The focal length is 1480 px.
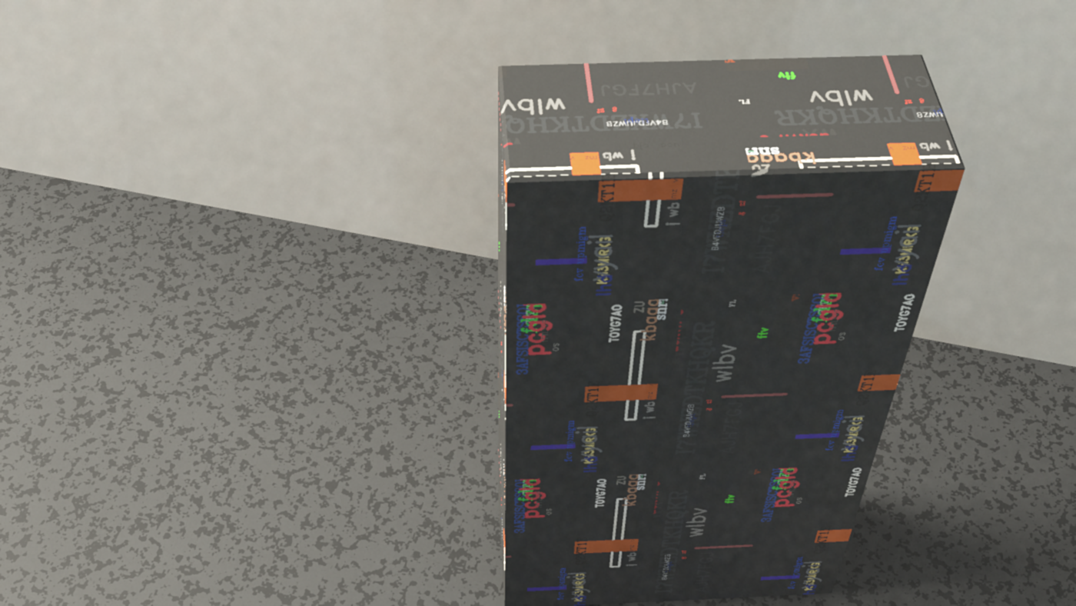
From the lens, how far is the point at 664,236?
312 millimetres

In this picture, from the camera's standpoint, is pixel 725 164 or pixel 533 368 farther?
pixel 533 368

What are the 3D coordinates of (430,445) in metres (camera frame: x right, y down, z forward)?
(-0.033, 0.044, 0.459)

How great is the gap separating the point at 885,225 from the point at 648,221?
5.1cm

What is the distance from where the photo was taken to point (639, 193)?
0.303m

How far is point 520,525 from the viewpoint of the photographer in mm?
389

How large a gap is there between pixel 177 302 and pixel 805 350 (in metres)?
0.239

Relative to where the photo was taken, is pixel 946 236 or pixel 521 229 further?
pixel 946 236

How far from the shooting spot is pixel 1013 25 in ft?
1.306

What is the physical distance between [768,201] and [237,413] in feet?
0.724

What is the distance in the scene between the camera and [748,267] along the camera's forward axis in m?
0.321

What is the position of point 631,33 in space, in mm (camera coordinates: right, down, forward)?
(27, -78, 430)

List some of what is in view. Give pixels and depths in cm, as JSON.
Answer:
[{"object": "box", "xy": [705, 315], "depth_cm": 33.2}]

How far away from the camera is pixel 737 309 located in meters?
0.331

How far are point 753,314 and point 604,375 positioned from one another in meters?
0.038

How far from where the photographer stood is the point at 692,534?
398mm

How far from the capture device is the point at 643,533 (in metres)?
0.396
